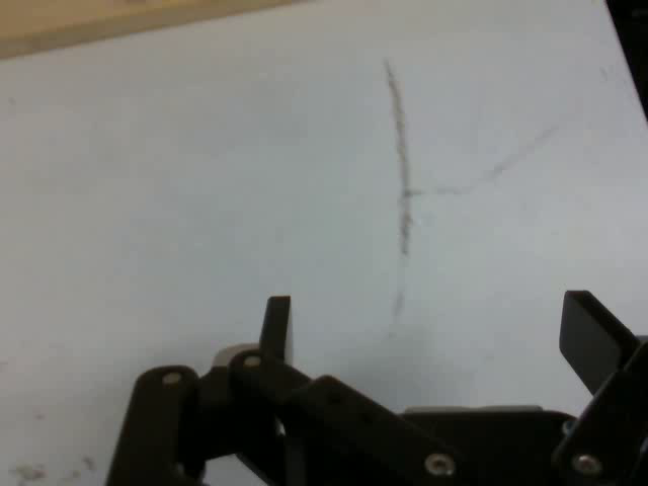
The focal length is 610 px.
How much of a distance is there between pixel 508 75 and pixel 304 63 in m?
0.103

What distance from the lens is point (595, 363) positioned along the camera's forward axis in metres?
0.156

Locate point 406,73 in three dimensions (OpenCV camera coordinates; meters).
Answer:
(0.042, -0.086, 0.312)

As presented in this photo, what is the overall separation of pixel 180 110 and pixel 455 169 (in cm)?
14.1

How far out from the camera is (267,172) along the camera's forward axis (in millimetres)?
305

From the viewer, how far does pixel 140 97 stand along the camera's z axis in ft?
1.025

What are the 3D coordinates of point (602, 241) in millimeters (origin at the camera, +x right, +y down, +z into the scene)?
(134, 0, 298)

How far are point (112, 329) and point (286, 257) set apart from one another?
0.089 m

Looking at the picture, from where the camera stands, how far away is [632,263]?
29.6cm

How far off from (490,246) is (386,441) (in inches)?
8.37

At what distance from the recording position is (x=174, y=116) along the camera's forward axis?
311mm

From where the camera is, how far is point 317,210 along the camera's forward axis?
30.2 centimetres

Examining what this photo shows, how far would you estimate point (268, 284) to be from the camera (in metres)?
0.296

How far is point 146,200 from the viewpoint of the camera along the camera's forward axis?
304 millimetres

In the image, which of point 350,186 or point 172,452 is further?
point 350,186

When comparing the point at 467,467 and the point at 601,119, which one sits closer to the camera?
the point at 467,467
